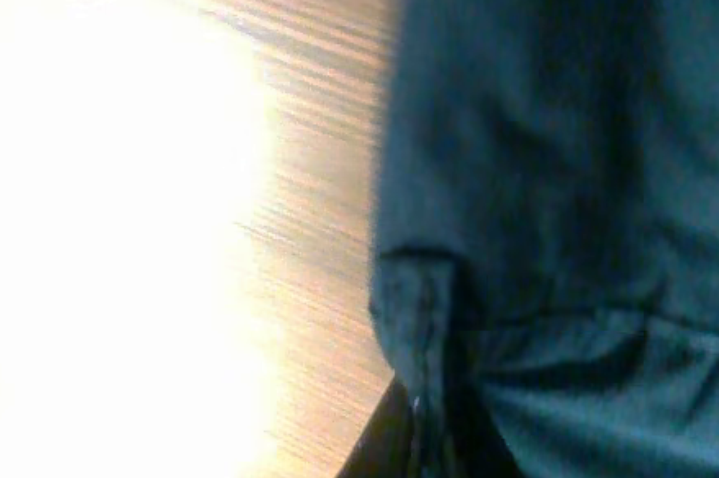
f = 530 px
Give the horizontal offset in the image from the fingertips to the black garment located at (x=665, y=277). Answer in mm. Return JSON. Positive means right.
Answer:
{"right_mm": 45}
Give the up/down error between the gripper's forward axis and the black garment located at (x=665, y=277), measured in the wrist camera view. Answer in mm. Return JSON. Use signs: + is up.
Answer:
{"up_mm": 16}
